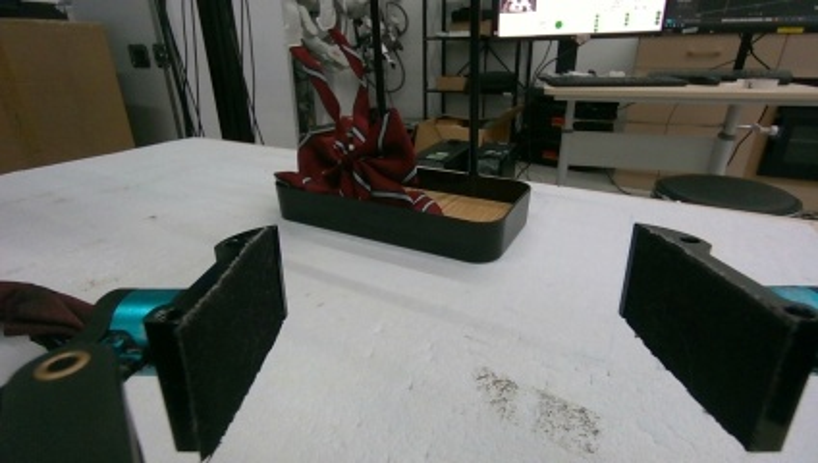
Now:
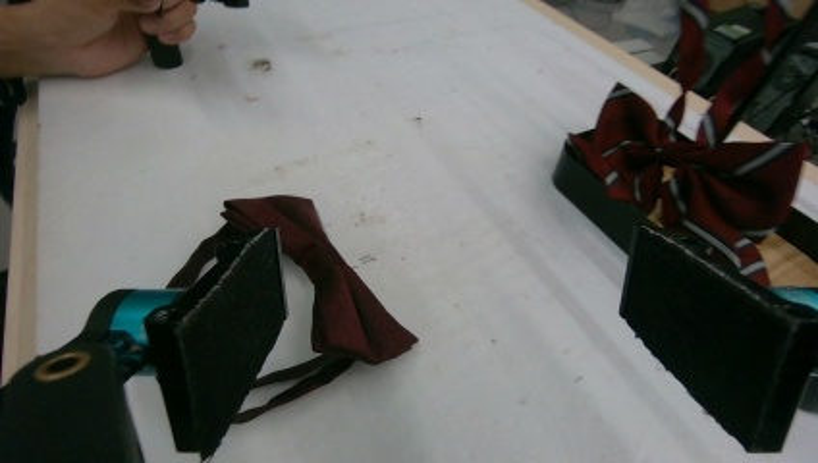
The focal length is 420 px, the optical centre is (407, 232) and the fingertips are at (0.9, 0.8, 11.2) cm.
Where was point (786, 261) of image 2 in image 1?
[442, 199]
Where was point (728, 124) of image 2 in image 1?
[369, 129]
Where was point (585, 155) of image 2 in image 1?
[293, 182]
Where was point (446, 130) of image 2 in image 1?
[182, 216]
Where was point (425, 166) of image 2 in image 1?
[162, 239]
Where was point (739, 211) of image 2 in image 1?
[394, 169]
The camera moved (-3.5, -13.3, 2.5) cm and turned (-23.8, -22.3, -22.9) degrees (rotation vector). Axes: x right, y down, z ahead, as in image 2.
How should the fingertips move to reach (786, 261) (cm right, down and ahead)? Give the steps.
Match in image 1: (442, 199)
Lens distortion: small
Corrected for the turn = (442, 199) rotated by (23.8, 22.3, 22.9) degrees = (692, 52)
Shift in y = 52 - 261 = -209 px
Pixels from centre = 52 - 232 = -180 px
Depth = (focal length · move down - pixels from centre · move ahead) / shift = (420 · (-13.3) - (-180) · 2.5) / (-209) = (-5586 - (-450)) / (-209) = -5136 / (-209) = 24.6 cm
Right of the camera ≈ 22.4 cm
Down from the camera ≈ 1.7 cm
Offset = (right, down, depth) - fingertips = (22.4, 1.7, 24.6) - (0.9, 0.8, 11.2) = (21.5, 0.9, 13.4) cm
Would closing now pinch that exact spot? no
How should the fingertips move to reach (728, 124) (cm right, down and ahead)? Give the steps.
Match in image 1: (369, 129)
Lens distortion: small
Corrected for the turn = (369, 129) rotated by (23.8, 22.3, 22.9) degrees = (647, -75)
Shift in y = -75 - 124 = -199 px
Pixels from centre = -75 - 232 = -307 px
Depth = (focal length · move down - pixels from centre · move ahead) / shift = (420 · (-13.3) - (-307) · 2.5) / (-199) = (-5586 - (-767.5)) / (-199) = -4818.5 / (-199) = 24.2 cm
Right of the camera ≈ 18.7 cm
Down from the camera ≈ -6.3 cm
Offset = (right, down, depth) - fingertips = (18.7, -6.3, 24.2) - (0.9, 0.8, 11.2) = (17.8, -7.1, 13.0) cm
Would closing now pinch that exact spot? no
